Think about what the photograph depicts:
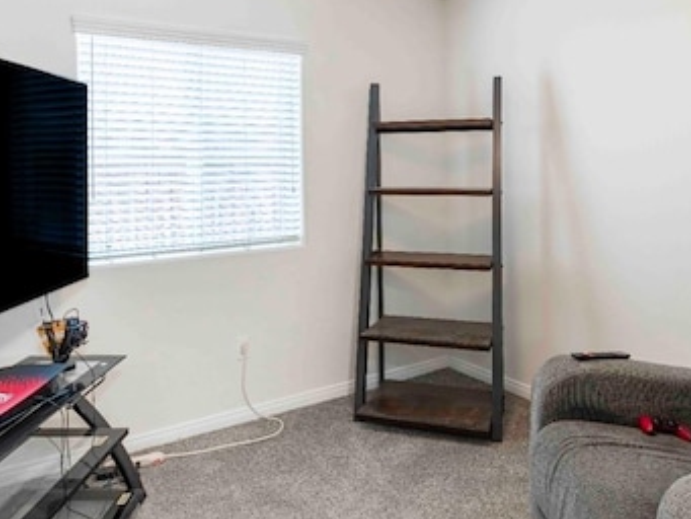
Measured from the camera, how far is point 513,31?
333 centimetres

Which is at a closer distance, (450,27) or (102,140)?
(102,140)

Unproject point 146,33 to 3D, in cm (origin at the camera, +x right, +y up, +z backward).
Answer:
(-93, 106, -276)

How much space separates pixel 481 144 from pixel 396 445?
5.91ft

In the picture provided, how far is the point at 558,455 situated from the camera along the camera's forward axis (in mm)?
1830

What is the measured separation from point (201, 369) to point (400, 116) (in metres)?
1.86

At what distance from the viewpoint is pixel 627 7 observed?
9.05 feet

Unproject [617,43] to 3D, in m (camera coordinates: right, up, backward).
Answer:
(1.30, 1.04, -2.83)

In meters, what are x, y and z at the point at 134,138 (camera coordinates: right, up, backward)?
(-0.98, 0.57, -2.79)

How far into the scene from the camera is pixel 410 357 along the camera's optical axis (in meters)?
3.87

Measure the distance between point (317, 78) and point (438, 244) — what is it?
1.30m

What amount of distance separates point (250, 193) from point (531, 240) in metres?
1.58

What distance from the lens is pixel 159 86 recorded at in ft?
9.28

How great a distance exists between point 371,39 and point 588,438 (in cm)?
249

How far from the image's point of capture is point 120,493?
8.13 ft

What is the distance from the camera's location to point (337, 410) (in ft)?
11.1

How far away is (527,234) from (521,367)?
2.56 feet

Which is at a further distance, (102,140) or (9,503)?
(102,140)

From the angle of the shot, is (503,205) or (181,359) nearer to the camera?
(181,359)

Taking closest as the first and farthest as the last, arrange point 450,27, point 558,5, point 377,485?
point 377,485
point 558,5
point 450,27

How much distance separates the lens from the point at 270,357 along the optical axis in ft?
10.8

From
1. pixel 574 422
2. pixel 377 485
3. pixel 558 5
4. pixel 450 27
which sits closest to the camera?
pixel 574 422

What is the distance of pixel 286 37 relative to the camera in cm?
315
